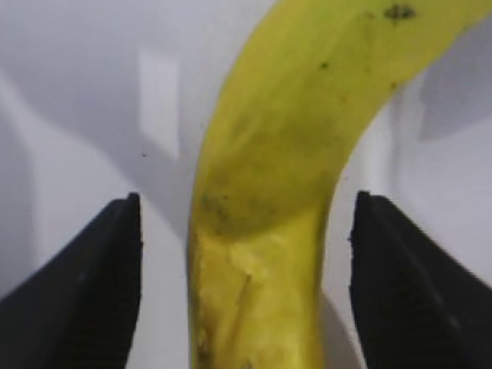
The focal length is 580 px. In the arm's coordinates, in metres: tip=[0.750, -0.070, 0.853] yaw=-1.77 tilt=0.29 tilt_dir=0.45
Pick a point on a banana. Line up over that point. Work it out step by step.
Banana: pixel (317, 89)
Going straight down, the gripper lands at: (243, 236)
Offset right in the picture ≈ 0.015 m
Offset up in the picture ≈ 0.033 m
Picture right, in the arm's axes = (cos(yaw), sin(yaw)) = (cos(-1.77), sin(-1.77)) = (-0.198, -0.980)
Picture up, in the arm's axes = (-sin(yaw), cos(yaw)) = (0.980, -0.198)
Move = offset right × picture right + offset up × picture up = 0.015 × (-0.198, -0.980) + 0.033 × (0.980, -0.198) = (0.029, -0.021) m
Target = tip + move = (0.750, -0.070) + (0.029, -0.021) = (0.779, -0.091) m
Distance to move = √(0.029² + (-0.021)²) = 0.036 m
Lined up already (within 0.02 m)? 0.036 ≥ 0.02, so no
